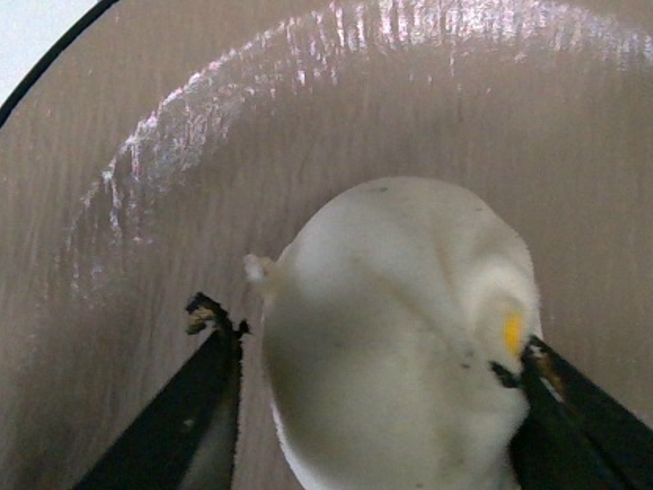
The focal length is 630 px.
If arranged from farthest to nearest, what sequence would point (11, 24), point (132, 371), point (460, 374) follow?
point (11, 24) > point (132, 371) > point (460, 374)

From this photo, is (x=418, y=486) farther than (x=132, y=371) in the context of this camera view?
No

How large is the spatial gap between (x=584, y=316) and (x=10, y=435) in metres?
0.122

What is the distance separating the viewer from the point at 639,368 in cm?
11.8

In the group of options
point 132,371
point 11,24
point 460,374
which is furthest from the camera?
point 11,24

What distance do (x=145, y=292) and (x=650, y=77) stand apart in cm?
11.9

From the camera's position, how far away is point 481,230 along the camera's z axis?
0.094m

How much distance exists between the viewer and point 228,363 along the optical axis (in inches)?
3.32

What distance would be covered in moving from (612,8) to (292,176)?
0.078m

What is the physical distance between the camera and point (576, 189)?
0.130 metres

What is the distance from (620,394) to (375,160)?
7.0 cm

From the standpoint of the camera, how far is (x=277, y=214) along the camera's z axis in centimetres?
14.9

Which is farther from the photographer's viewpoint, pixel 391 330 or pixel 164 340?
pixel 164 340

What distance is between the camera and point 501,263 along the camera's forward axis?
91 millimetres

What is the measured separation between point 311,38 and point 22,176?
7.7cm

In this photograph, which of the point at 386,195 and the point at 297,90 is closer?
the point at 386,195

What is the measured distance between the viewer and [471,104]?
0.142 meters

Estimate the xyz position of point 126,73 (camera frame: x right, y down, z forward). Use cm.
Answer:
(-4.9, -4.2, 15.1)

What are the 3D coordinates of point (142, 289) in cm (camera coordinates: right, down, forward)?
(-4.4, 1.1, 14.8)

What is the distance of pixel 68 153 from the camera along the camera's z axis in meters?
0.148

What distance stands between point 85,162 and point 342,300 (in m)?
0.090

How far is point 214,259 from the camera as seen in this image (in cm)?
15.0

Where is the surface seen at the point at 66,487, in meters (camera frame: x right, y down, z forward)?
(-0.056, 0.052, 0.134)
